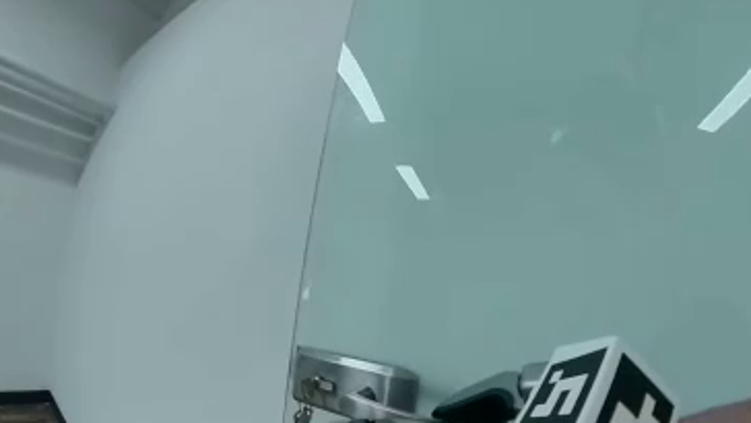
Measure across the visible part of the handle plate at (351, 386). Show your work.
True size ≈ 16.2 cm
Opposite edges: (292, 373), (417, 401)
Apparent size = sqrt((417 - 292)^2 + (401 - 373)^2) = 128 px
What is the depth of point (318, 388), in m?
0.372
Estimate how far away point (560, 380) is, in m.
0.168
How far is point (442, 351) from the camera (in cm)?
36.6
